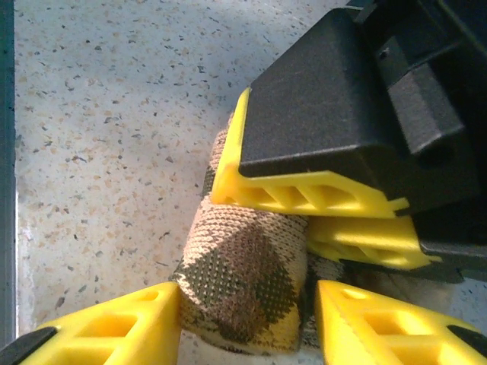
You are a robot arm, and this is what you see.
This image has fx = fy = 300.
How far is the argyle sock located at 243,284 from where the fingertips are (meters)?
0.010 m

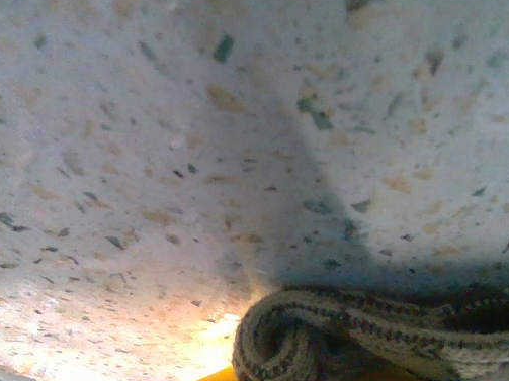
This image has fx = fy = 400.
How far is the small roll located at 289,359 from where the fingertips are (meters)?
0.030 m

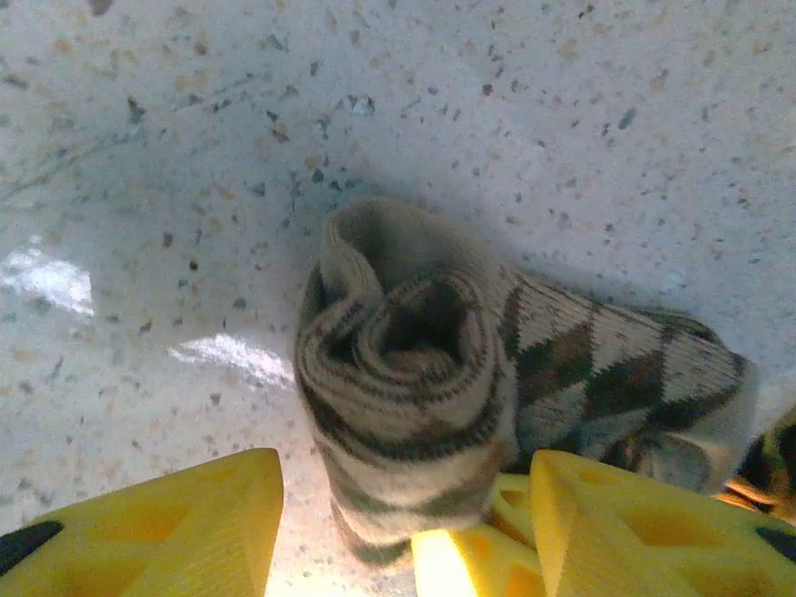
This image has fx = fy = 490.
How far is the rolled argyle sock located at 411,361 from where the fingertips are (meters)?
0.022 m

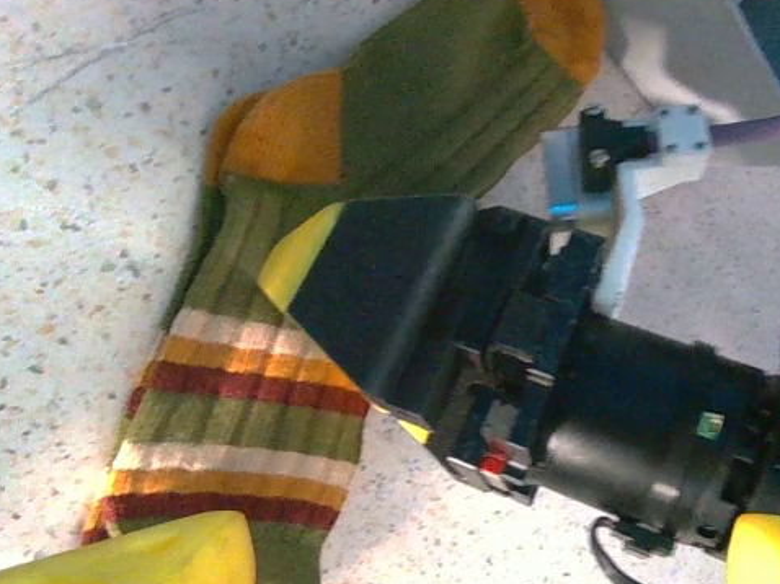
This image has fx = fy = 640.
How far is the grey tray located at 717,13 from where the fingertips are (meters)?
0.261 m

